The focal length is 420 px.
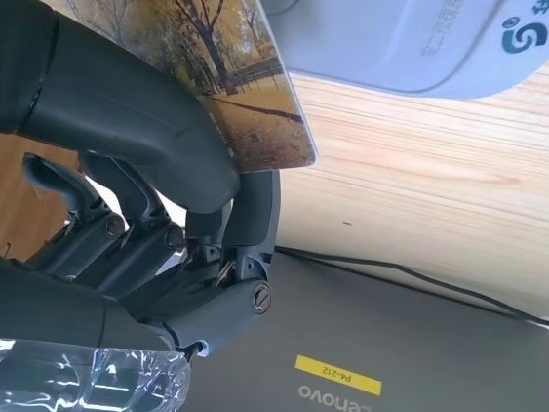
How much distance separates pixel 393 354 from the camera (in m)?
0.381

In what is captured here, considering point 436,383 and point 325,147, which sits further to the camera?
point 436,383

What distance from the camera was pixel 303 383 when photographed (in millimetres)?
361

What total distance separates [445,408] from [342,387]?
8.5 cm

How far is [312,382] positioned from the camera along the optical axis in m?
0.362

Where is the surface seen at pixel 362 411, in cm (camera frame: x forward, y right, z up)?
(35.1, 7.3, -17.1)

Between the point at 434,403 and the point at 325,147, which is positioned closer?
the point at 325,147

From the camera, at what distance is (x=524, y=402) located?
1.204 ft

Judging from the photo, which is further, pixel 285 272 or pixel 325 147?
pixel 285 272

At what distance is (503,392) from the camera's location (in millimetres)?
370

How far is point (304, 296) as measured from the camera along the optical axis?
0.411 metres

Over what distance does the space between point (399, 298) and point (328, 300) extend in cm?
7.0

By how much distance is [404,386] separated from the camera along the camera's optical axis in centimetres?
36.6

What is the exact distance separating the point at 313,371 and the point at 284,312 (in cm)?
5.9

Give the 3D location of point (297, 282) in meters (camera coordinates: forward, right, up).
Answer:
(0.419, 0.023, -0.076)

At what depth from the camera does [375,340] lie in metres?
0.388

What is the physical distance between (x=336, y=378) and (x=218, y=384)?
0.336 ft
